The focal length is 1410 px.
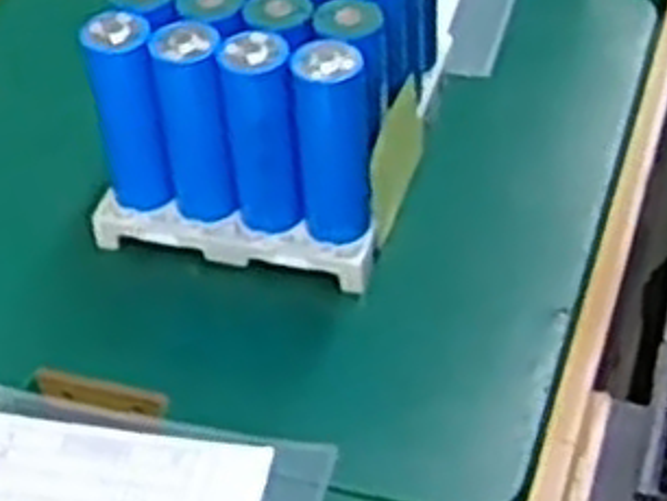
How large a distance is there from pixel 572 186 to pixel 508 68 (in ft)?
0.416

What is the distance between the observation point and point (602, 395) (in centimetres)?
79.3

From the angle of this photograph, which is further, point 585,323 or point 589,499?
point 585,323

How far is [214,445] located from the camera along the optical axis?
2.565 feet

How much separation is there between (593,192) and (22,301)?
380 millimetres

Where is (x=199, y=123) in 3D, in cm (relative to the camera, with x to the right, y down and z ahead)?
(-7.9, -7.5, 83.1)

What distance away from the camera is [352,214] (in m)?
0.853

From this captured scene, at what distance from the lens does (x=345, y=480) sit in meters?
0.754

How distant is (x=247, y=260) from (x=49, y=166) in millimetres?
174

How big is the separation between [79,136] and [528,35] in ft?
1.152

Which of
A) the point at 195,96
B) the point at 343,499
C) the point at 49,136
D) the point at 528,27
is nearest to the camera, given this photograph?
the point at 343,499

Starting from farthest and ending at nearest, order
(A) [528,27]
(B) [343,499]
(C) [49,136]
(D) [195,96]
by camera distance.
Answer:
(A) [528,27] → (C) [49,136] → (D) [195,96] → (B) [343,499]

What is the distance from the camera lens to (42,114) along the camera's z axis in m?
0.999

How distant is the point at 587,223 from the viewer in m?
0.920

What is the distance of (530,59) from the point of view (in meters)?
1.066

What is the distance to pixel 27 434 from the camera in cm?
79.8

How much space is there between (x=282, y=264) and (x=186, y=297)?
0.062m

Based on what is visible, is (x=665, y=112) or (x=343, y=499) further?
(x=665, y=112)

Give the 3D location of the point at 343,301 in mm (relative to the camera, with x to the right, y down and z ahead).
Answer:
(6, 31, 854)

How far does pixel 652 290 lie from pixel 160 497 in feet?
1.018

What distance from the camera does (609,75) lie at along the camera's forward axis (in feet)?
3.420

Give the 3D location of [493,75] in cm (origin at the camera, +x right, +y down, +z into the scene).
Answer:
(11.6, -12.7, 102.8)
